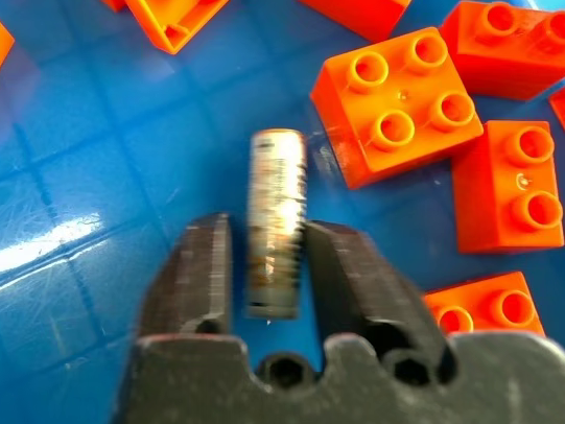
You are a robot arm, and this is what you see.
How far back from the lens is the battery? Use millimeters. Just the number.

102

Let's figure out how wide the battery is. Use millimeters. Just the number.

14

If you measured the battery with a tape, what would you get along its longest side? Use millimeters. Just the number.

47

